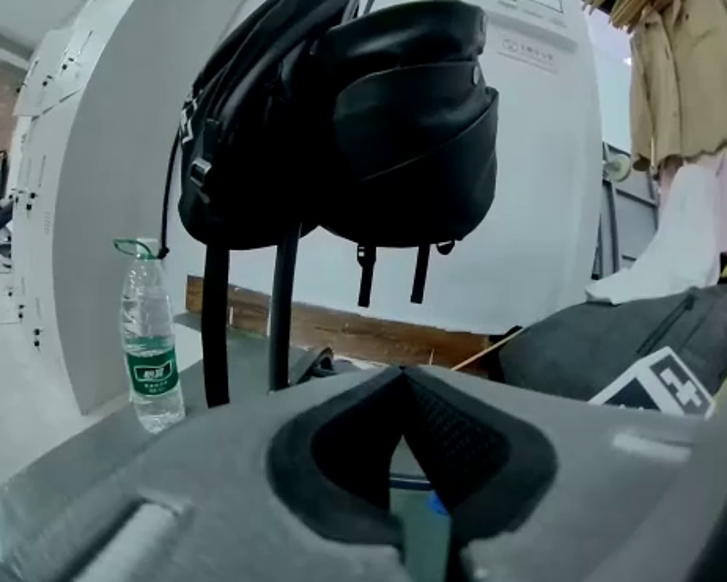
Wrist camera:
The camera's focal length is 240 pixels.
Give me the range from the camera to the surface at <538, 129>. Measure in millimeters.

537 mm

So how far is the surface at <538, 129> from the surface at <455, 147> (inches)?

28.4 in

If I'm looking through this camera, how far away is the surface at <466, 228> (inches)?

9.8 in

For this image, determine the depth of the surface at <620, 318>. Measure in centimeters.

20.6 cm

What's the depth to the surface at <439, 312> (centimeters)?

69.5 cm

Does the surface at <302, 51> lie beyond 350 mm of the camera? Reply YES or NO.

NO

